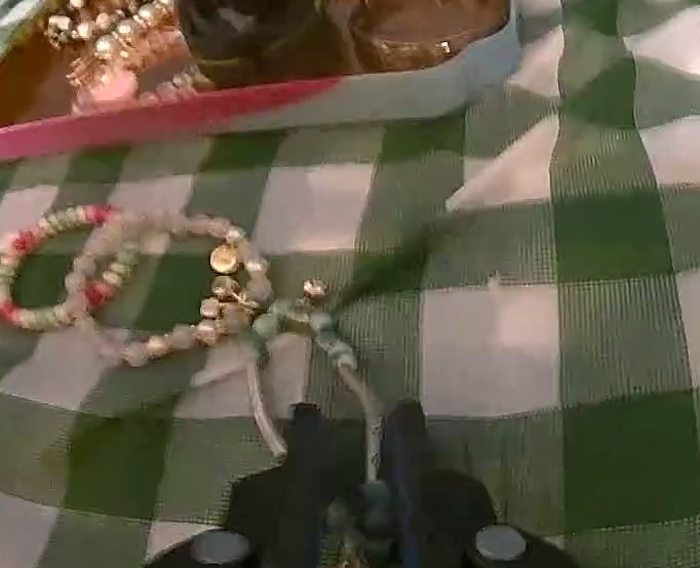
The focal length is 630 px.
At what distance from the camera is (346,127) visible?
0.625 feet

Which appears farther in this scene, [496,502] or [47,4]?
[47,4]

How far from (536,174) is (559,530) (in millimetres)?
91

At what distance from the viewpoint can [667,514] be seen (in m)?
0.099

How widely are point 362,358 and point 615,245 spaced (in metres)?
0.065

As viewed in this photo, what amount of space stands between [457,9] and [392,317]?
137mm

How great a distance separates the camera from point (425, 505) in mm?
88

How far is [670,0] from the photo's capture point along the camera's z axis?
19.5 centimetres

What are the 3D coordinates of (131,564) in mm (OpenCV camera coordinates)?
(-48, 63, 125)

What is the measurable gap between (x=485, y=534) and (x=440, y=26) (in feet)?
0.614

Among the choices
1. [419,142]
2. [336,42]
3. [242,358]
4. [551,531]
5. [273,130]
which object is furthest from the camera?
[336,42]

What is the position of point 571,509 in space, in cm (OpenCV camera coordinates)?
(4.1, 4.2, 10.8)

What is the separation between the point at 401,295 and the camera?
0.150 meters

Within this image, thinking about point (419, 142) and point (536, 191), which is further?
point (419, 142)

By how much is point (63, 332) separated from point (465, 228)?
11.7 cm

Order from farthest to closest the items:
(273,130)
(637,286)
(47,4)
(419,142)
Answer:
(47,4) → (273,130) → (419,142) → (637,286)

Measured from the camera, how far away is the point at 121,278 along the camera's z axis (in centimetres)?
17.6

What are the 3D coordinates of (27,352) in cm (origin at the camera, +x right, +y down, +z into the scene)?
(-9.5, 2.1, 16.9)

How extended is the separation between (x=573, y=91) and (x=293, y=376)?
0.384 ft

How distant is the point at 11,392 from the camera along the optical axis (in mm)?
161

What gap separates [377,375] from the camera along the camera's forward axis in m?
0.140

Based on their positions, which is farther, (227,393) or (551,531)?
(227,393)

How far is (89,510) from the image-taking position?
0.135 metres
